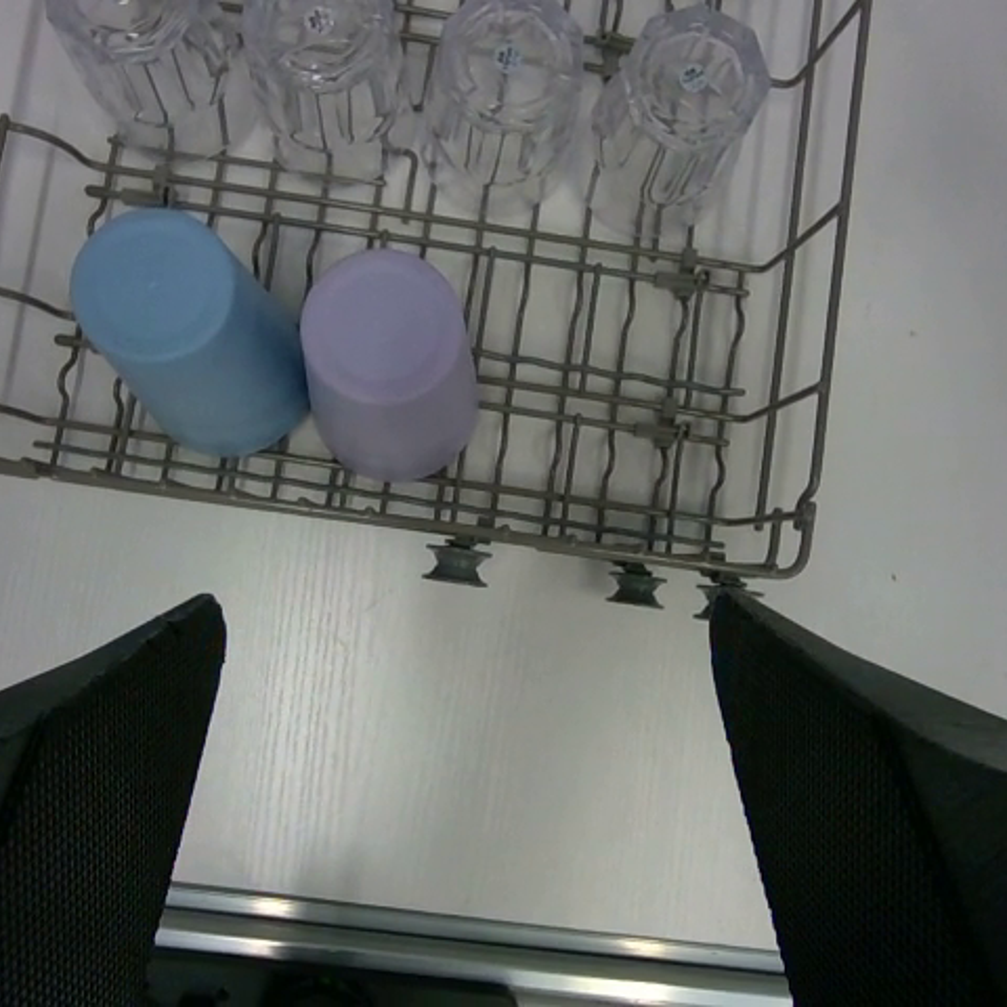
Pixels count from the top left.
Prompt: Is pulling the blue cup at (185, 324) to the right in the photo a way to move it away from the lavender plastic cup at (380, 326)?
A) yes
B) no
Response: B

Prompt: Spin the picture a full turn in its own plane. Which side of the blue cup at (185, 324) is the lavender plastic cup at (380, 326) on then, left or right?
A) left
B) right
Response: B

Prompt: Pushing it away from the image centre, which direction does the rack at (655, 378) go: left or right?
A) left
B) right
Response: B

